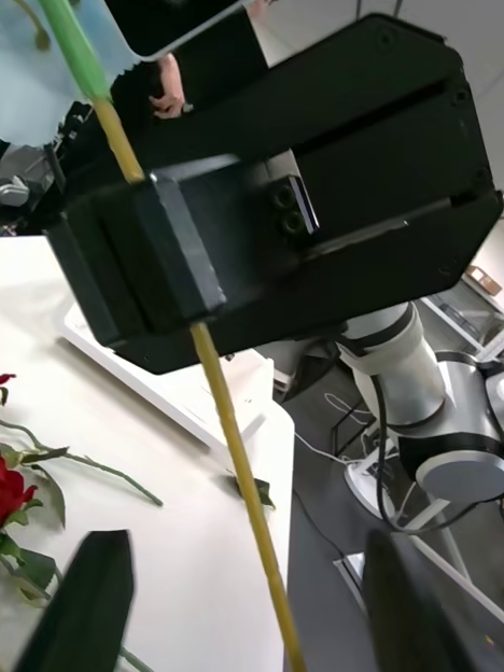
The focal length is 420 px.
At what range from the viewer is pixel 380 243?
0.143m

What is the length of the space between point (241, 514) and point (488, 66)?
13.658 feet

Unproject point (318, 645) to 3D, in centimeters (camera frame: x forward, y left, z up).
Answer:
(162.0, -25.5, -119.5)

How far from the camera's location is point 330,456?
315.8 cm

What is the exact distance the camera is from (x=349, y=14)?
391.2 cm

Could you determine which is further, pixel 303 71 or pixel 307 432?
pixel 307 432

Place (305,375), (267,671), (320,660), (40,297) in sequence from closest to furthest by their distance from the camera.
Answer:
(267,671) → (40,297) → (320,660) → (305,375)

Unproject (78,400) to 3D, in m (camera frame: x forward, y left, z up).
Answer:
(0.585, 0.242, -0.089)

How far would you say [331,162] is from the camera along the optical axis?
13.6 cm

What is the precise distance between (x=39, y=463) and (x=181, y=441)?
0.249m

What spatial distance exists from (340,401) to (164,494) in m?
4.259

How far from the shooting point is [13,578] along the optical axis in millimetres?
355

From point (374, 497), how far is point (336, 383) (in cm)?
221.9

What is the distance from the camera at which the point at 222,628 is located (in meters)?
0.455

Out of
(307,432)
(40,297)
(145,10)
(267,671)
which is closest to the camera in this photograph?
(145,10)

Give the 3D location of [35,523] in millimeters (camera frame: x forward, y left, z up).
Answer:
(405, 210, -182)

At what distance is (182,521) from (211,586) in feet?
0.276

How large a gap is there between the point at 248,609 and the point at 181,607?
0.099 m

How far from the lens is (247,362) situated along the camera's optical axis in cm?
91.2

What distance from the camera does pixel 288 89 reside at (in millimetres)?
130

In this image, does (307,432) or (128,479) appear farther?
(307,432)

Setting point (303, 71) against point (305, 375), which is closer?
point (303, 71)

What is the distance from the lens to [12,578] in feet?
1.163
